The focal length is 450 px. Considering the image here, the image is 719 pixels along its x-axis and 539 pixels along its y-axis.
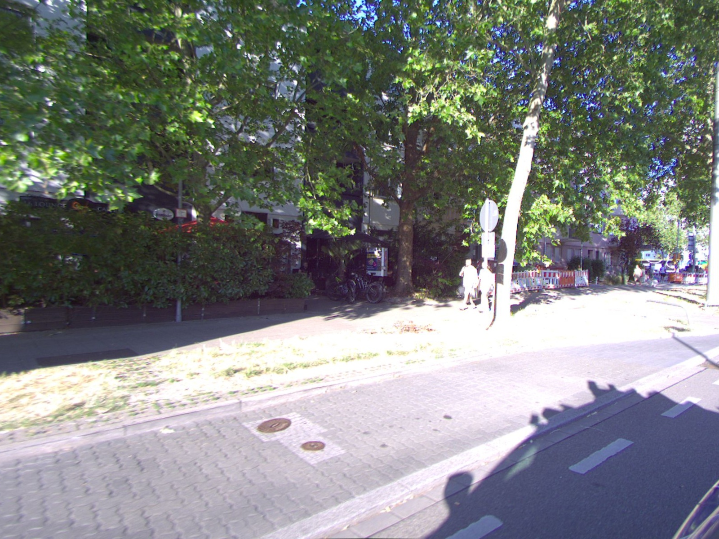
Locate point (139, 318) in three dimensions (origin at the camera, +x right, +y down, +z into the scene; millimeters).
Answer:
(-4916, 1044, 10093)

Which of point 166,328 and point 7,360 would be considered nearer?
point 7,360

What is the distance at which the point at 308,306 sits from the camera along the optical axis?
14.4 metres

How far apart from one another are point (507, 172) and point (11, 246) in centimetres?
1204

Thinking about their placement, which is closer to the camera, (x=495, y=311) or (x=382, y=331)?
(x=382, y=331)

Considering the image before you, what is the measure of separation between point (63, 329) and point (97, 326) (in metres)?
0.60

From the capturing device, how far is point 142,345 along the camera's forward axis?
7.67m

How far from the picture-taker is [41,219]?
855 cm

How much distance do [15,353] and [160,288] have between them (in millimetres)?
3266

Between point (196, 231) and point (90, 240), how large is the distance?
2125mm

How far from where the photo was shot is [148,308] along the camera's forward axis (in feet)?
33.5

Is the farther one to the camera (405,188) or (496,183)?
(405,188)

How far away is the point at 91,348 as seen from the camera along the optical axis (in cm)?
734

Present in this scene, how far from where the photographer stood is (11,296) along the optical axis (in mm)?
8717

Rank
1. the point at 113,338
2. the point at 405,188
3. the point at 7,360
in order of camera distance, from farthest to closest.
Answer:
the point at 405,188
the point at 113,338
the point at 7,360

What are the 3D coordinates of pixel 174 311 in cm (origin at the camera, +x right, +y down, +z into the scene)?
(-434, 94, 1061)

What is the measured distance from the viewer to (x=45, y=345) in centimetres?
758

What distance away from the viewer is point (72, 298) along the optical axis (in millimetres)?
9623

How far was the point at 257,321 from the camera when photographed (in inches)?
419

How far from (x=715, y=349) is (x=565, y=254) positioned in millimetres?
30473

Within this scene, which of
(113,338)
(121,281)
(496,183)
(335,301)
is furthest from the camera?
(335,301)

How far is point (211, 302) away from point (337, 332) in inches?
137

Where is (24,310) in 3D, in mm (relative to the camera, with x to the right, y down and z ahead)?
(-6464, 757, 8782)
